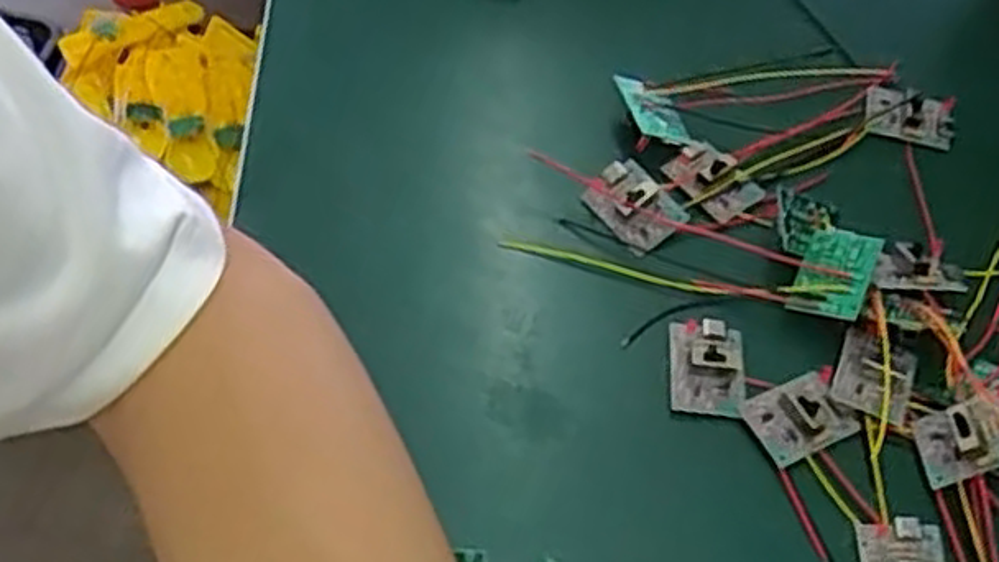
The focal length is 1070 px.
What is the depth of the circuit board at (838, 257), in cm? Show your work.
Edge pixels: (849, 231), (820, 316)
Actual span ≈ 3.3 cm
Apparent span = √((849 − 820)² + (316 − 231)²) = 90 px
Depth = focal length × actual span ÷ apparent span = 1070 × 3.3 ÷ 90 = 39.2 cm
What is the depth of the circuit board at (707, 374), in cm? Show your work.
Edge pixels: (706, 316), (706, 415)
Actual span ≈ 3.5 cm
Apparent span = 415 − 316 = 99 px
Depth = focal length × actual span ÷ apparent span = 1070 × 3.5 ÷ 99 = 37.8 cm
